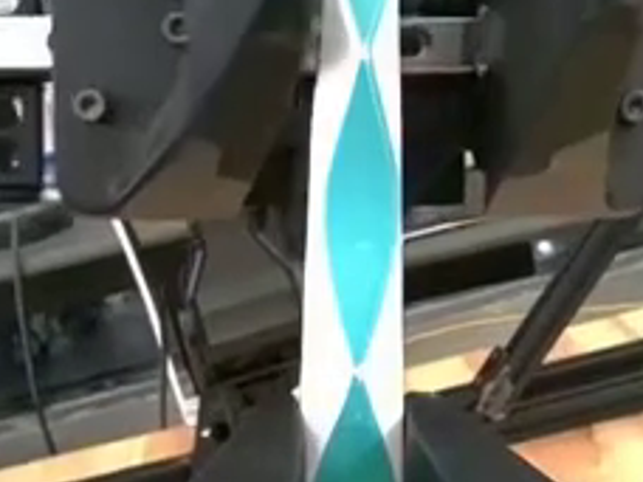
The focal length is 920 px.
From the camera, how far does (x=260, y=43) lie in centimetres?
11.2

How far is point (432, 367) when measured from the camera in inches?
29.49

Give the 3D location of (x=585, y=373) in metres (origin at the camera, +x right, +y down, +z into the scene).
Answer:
(0.184, 0.094, 0.652)

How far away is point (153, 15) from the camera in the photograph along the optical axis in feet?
0.51

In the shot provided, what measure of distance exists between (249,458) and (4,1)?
12.7 cm

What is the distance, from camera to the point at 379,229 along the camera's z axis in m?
0.10

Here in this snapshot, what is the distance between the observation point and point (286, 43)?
0.365ft

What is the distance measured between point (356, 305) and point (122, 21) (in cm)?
7.9

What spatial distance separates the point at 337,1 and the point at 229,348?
1.604 ft

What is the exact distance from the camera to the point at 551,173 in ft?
0.49

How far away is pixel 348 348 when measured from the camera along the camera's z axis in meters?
0.10

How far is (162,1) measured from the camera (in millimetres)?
154

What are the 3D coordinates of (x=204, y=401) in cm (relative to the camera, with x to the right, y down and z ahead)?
(-7.9, 10.8, 60.5)

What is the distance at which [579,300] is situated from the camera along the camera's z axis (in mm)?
613

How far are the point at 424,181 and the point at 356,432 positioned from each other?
0.10m

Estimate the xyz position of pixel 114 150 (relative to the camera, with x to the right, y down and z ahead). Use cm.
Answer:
(-3.6, -1.5, 15.5)
